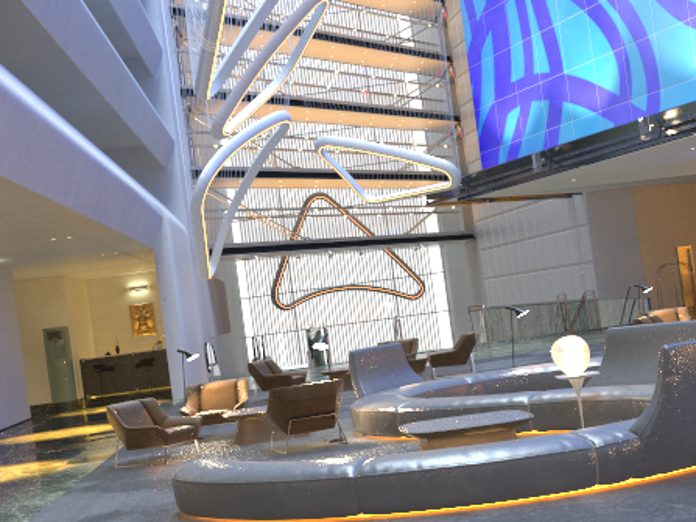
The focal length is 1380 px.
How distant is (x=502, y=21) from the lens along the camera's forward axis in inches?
1531

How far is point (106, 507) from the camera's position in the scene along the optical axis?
12.8 meters

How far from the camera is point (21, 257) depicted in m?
28.2

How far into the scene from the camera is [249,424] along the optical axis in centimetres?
1747

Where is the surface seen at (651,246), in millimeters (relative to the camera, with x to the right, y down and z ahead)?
(10049, -449, 46391)

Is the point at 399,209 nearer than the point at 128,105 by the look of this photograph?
No

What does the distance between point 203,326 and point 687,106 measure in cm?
1630

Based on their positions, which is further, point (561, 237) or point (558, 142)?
point (561, 237)

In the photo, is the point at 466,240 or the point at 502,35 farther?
the point at 466,240

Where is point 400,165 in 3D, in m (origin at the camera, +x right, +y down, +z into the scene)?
(2.09, -3.77, 55.27)

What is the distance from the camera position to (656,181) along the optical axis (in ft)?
148

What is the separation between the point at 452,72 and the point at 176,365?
105ft

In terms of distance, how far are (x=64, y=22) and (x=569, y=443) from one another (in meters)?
12.8

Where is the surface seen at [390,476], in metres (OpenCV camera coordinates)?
(0.30, 1.56, 9.97)

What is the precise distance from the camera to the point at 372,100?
5401 centimetres

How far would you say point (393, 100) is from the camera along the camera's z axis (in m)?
55.4

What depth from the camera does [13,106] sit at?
14.3m

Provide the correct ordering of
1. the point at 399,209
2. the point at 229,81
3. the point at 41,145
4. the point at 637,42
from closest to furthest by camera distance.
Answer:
1. the point at 41,145
2. the point at 637,42
3. the point at 229,81
4. the point at 399,209

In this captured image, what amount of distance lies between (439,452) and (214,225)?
3448 cm

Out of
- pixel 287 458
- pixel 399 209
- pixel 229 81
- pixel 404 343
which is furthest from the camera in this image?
pixel 399 209

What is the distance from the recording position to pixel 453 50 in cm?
5960

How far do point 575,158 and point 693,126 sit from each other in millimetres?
6074

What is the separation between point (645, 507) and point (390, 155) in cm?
2929
